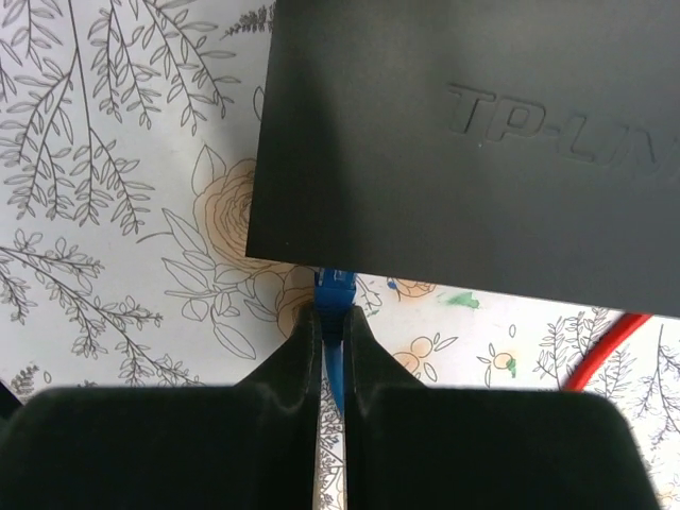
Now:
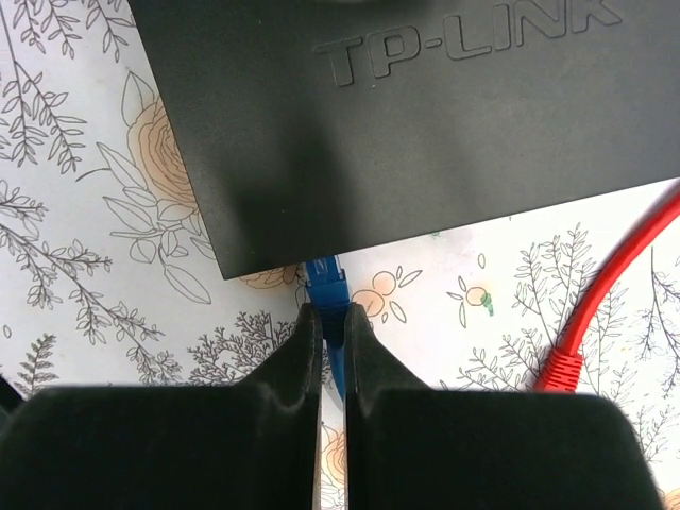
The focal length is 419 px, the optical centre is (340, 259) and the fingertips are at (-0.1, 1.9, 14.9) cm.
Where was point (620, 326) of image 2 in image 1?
[624, 389]
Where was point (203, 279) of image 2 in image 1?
[251, 338]
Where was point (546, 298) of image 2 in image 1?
[564, 364]
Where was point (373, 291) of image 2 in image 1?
[410, 354]
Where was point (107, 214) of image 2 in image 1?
[164, 274]
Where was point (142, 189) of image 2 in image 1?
[202, 253]
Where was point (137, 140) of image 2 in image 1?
[203, 209]
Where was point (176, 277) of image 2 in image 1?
[225, 335]
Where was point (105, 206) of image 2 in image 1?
[163, 267]
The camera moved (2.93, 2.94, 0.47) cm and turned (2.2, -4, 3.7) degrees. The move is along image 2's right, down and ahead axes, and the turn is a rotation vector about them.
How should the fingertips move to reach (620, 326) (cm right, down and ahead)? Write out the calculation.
Same point in image 1: (624, 389)
Lens distortion: small
With the camera's turn undone = (624, 389) rotated by (-2.2, 4, -3.7) degrees = (682, 393)
Disparity in y = 393 - 326 = 67 px
Pixels from centre = 393 - 259 = 134 px
Depth = (focal length · move down - pixels from centre · move ahead) / disparity = (419 · 2.94 - 134 · 0.47) / 67 = (1231.86 - 62.98) / 67 = 1168.88 / 67 = 17.4 cm
Right of the camera ≈ 11.8 cm
Down from the camera ≈ 2.8 cm
From the fingertips = (right, down, depth) - fingertips = (11.8, 2.8, 17.4) - (-0.1, 1.9, 14.9) = (11.9, 0.9, 2.5) cm
Between the fingers? no
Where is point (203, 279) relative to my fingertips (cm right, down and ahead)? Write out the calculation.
Same point in image 1: (251, 338)
Lens distortion: small
With the camera's turn undone = (251, 338) rotated by (-2.2, 4, -3.7) degrees = (286, 358)
Disparity in x = 286 - 203 = 83 px
Pixels from centre = 286 - 340 = -54 px
Depth = (focal length · move right - pixels from centre · move ahead) / disparity = (419 · 2.93 - (-54) · 0.47) / 83 = (1227.67 - (-25.38)) / 83 = 1253.05 / 83 = 15.1 cm
Right of the camera = (x - centre x) · depth / focal length = (203 - 340) · 15.1 / 419 = -4.9 cm
Down from the camera = (y - centre y) · depth / focal length = (279 - 259) · 15.1 / 419 = 0.7 cm
From the fingertips = (right, down, depth) - fingertips = (-4.9, 0.7, 15.1) - (-0.1, 1.9, 14.9) = (-4.8, -1.2, 0.2) cm
Between the fingers? maybe
